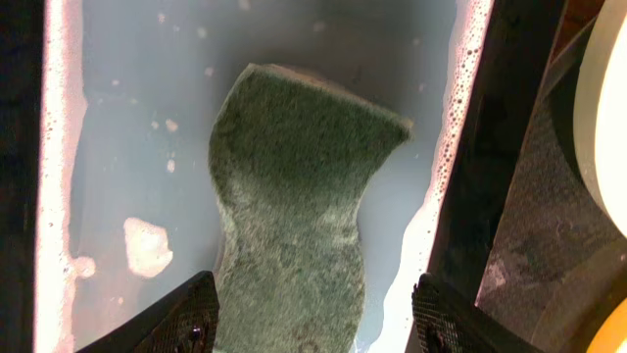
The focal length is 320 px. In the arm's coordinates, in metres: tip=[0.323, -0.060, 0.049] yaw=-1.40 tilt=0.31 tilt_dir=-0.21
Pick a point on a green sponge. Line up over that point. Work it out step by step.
Green sponge: pixel (295, 216)
Going straight down, the gripper lands at: (302, 241)
Offset right in the image ≈ -0.003 m
Offset up in the image ≈ 0.011 m
Image right, in the arm's axes = (cos(yaw), sin(yaw)) = (cos(-1.40), sin(-1.40)) = (0.170, -0.985)
Image up, in the arm's axes = (-sin(yaw), cos(yaw)) = (0.985, 0.170)
Move = offset right × image right + offset up × image up = -0.003 × (0.170, -0.985) + 0.011 × (0.985, 0.170) = (0.010, 0.005) m
New position = tip + move = (0.323, -0.060) + (0.010, 0.005) = (0.333, -0.055) m
Distance to move = √(0.010² + 0.005²) = 0.011 m
Lined up before moving (within 0.02 m)? 0.011 < 0.02, so yes
